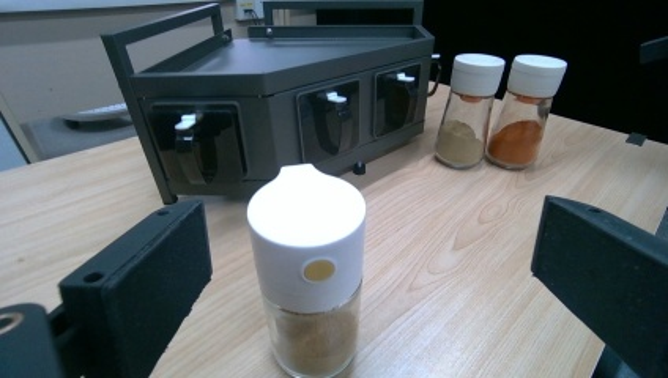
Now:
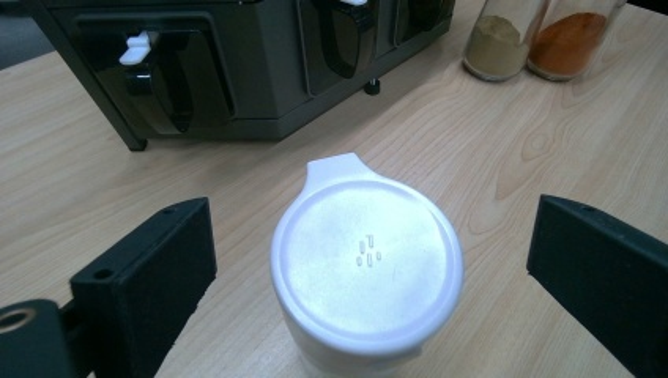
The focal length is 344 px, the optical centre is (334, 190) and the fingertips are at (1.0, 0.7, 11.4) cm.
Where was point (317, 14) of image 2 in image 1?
[312, 109]
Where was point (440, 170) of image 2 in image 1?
[408, 228]
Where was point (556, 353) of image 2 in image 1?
[497, 367]
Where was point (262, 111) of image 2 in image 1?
[267, 173]
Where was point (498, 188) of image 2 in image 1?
[456, 242]
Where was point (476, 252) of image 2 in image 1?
[432, 287]
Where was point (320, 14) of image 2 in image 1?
[314, 109]
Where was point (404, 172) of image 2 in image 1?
[377, 228]
